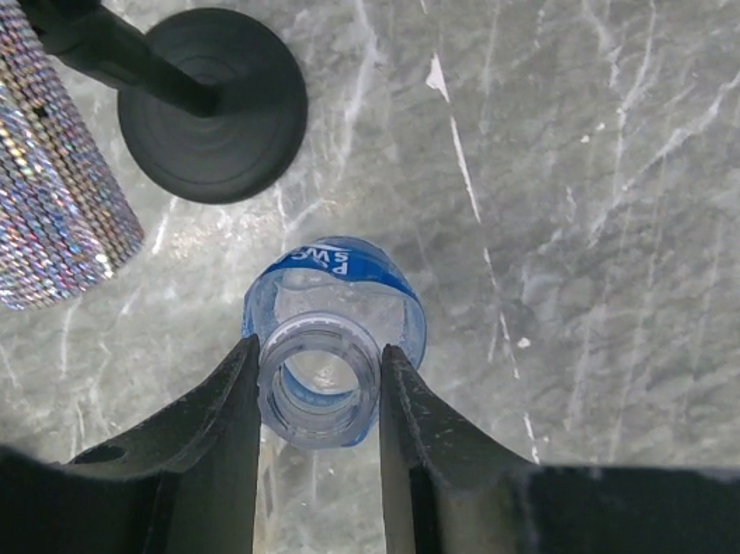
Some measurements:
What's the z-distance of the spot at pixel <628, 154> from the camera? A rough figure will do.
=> Roughly 31 cm from the viewpoint.
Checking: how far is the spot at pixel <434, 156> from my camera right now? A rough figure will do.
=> It's 32 cm away.
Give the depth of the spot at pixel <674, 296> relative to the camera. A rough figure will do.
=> The depth is 32 cm.
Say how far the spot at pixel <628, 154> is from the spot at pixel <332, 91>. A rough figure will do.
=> Estimated: 17 cm.
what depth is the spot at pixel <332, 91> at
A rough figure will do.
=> Close to 32 cm.
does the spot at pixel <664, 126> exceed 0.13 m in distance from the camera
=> Yep
